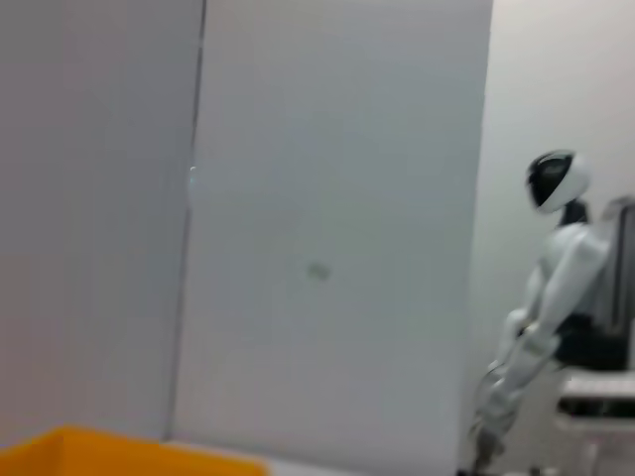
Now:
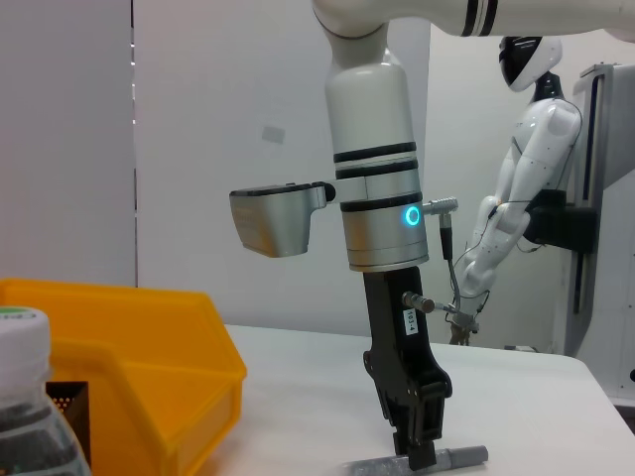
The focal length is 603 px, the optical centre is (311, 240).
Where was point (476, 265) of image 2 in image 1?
[503, 384]
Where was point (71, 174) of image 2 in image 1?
[130, 306]
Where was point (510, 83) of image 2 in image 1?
[538, 205]
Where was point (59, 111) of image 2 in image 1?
[126, 248]
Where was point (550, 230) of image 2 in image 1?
[580, 353]
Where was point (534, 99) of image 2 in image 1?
[562, 223]
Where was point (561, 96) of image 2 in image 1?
[590, 222]
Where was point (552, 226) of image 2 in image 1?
[582, 350]
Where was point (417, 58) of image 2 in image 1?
[466, 210]
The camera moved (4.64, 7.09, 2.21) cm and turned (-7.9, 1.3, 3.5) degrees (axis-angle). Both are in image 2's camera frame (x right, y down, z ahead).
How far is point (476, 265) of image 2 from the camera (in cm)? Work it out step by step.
Match in image 1: (503, 384)
Lens distortion: small
With the camera's turn undone = (503, 384) rotated by (7.9, -1.3, -3.5) degrees = (490, 287)
Parallax in y = 287 - 265 = 22 px
Pixels from centre = 287 - 240 = 47 px
Depth = (focal length * move down - pixels from centre * move ahead) / parallax = (603 * 7.09 - 47 * 2.21) / 22 = (4275.27 - 103.87) / 22 = 4171.4 / 22 = 189.6 cm
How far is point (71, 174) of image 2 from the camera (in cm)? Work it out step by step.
Match in image 1: (130, 306)
Lens distortion: small
With the camera's turn undone = (130, 306) rotated by (7.9, -1.3, -3.5) degrees = (118, 234)
Parallax in y = 234 - 174 = 60 px
Pixels from centre = 234 - 240 = -6 px
Depth = (focal length * move down - pixels from centre * move ahead) / parallax = (603 * 7.09 - (-6) * 2.21) / 60 = (4275.27 - (-13.26)) / 60 = 4288.53 / 60 = 71.5 cm
